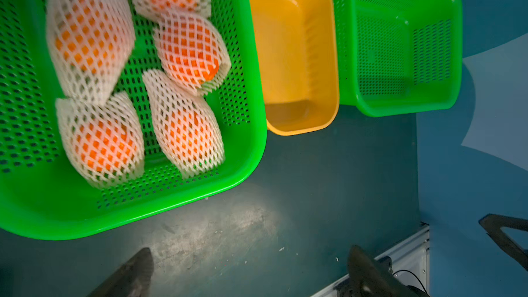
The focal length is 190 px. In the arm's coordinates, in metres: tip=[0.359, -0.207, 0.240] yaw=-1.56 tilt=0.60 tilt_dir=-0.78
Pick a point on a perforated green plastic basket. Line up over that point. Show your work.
Perforated green plastic basket: pixel (34, 196)
Going straight down, the gripper lands at: (193, 172)
Gap right in the picture ≈ -0.143 m
Gap up in the picture ≈ -0.004 m
Picture right, in the arm's axes = (cos(yaw), sin(yaw)) = (cos(-1.56), sin(-1.56)) = (0.011, -1.000)
Picture up, in the arm's axes = (-sin(yaw), cos(yaw)) = (1.000, 0.011)
Move = gap right · picture right + gap up · picture up = -0.143 · (0.011, -1.000) + (-0.004) · (1.000, 0.011) = (-0.006, 0.143) m
Goal = tip + move = (0.359, -0.207) + (-0.006, 0.143) = (0.353, -0.064) m
Distance to move = √((-0.006)² + 0.143²) = 0.143 m
Lined up before the move (within 0.02 m)? 0.143 ≥ 0.02, so no
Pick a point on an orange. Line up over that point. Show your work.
Orange: pixel (105, 147)
Going straight down, the gripper lands at: (193, 172)
Gap right in the picture ≈ -0.088 m
Gap up in the picture ≈ 0.034 m
Picture right, in the arm's axes = (cos(yaw), sin(yaw)) = (cos(-1.56), sin(-1.56)) = (0.011, -1.000)
Picture up, in the arm's axes = (-sin(yaw), cos(yaw)) = (1.000, 0.011)
Move = gap right · picture right + gap up · picture up = -0.088 · (0.011, -1.000) + 0.034 · (1.000, 0.011) = (0.033, 0.088) m
Goal = tip + move = (0.359, -0.207) + (0.033, 0.088) = (0.392, -0.119) m
Distance to move = √(0.033² + 0.088²) = 0.094 m
Lined up before the move (within 0.02 m)? 0.094 ≥ 0.02, so no
